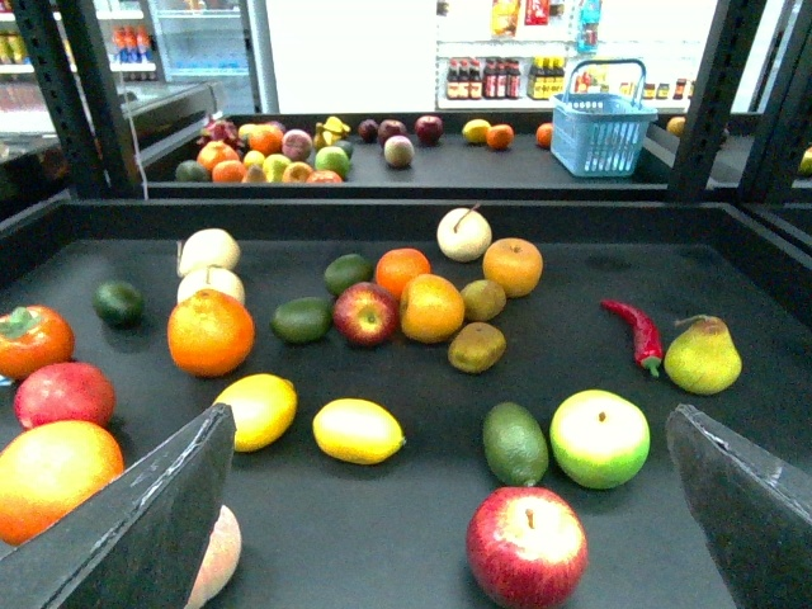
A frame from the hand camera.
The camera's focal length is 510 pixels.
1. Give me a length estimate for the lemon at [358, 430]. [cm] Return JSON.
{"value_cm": 8.6}
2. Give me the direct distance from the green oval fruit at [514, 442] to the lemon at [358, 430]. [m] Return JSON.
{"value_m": 0.143}
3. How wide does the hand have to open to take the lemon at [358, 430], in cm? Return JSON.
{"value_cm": 6.1}
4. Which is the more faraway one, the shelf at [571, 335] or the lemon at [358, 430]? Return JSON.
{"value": "shelf"}
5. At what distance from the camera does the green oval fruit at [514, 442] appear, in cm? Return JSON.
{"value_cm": 45.2}
